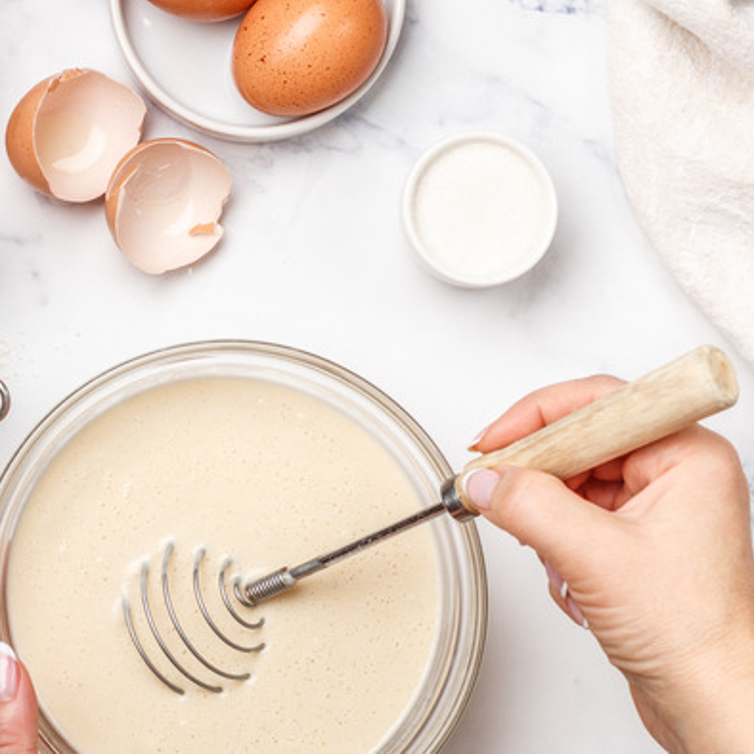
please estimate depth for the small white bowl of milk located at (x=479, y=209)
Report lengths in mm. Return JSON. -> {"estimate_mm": 627}
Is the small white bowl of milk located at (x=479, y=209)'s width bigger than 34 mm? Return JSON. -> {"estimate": true}
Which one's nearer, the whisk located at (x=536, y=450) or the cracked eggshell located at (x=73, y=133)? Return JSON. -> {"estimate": "whisk"}
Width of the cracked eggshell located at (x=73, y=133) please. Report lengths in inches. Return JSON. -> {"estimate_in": 1.7}
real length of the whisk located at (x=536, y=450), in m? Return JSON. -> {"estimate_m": 0.184}
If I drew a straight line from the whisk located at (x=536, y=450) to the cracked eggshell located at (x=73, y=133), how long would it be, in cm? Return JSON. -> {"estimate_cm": 22.1}
